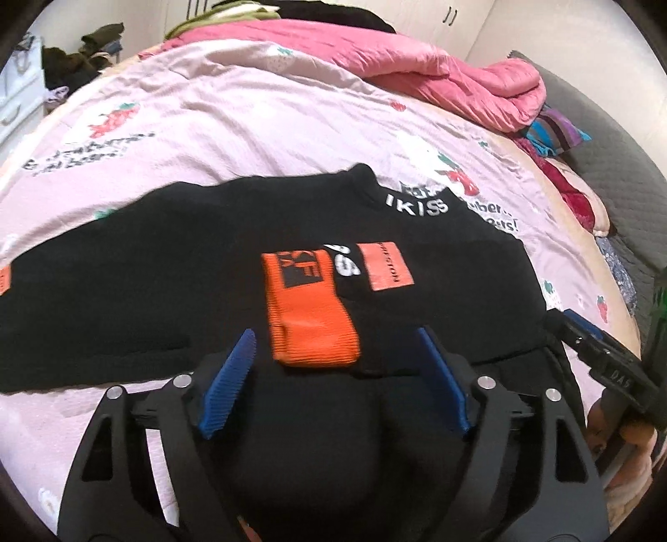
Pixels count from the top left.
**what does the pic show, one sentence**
Two grippers near a black long-sleeved garment with orange details, spread out on a pink bed.

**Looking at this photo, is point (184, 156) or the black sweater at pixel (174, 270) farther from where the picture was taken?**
Point (184, 156).

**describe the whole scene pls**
A black long-sleeved top with orange patches is laid out on a bed with a pale pink strawberry-print sheet. A bright pink duvet is bunched up behind it, with a grey headboard and some pillows to the right. Black gripper jaws with blue pads are in the foreground, and another gripper is at the right edge with a hand by it.

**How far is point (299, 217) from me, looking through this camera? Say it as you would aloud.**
Twenty-two centimetres.

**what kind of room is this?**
a bedroom

